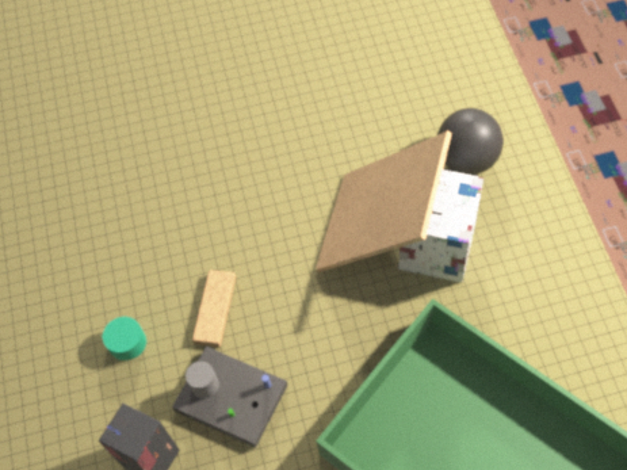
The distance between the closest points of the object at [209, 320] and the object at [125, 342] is 4.4 centimetres.
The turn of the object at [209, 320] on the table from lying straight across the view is 81 deg.
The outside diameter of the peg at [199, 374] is 2.4 centimetres.
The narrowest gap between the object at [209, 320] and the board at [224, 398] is 0.5 centimetres.
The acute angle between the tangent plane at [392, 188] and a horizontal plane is 47 deg.
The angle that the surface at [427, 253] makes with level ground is 90 deg.
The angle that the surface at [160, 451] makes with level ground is 90 deg.
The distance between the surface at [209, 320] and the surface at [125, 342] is 7.7 centimetres.
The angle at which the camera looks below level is 61 deg.
